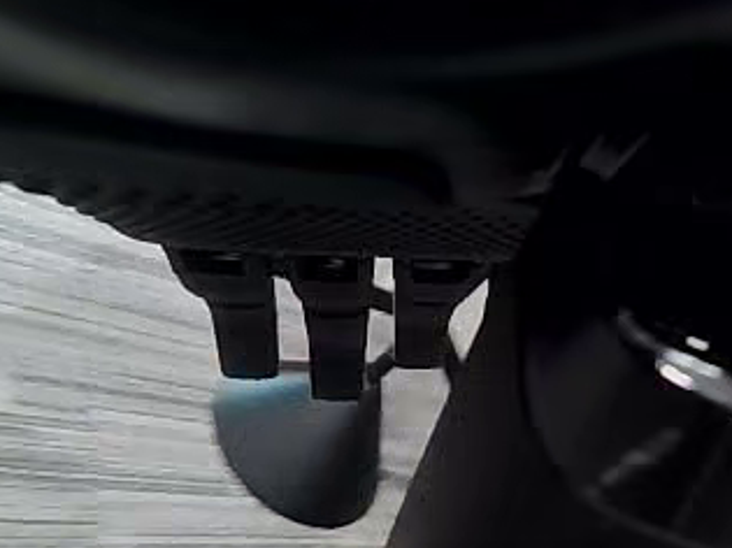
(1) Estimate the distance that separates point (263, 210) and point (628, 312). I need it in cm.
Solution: 3.8 cm
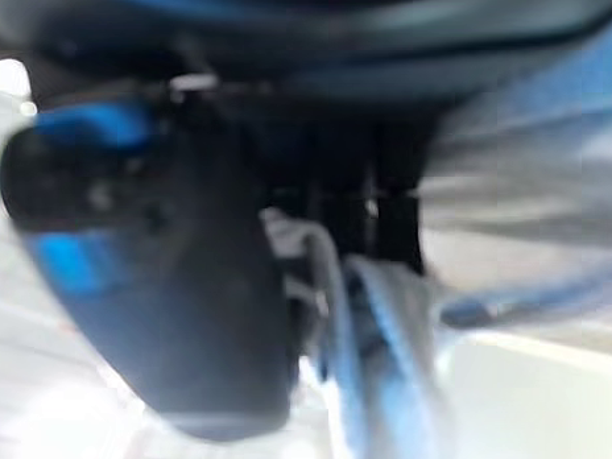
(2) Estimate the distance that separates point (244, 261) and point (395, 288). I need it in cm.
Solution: 3.4 cm
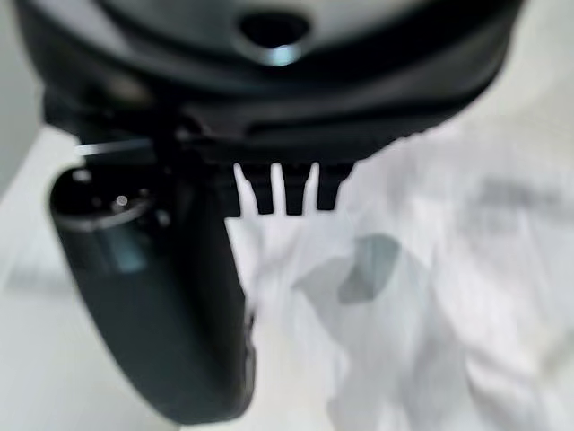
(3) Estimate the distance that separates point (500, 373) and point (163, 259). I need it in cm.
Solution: 19.8 cm
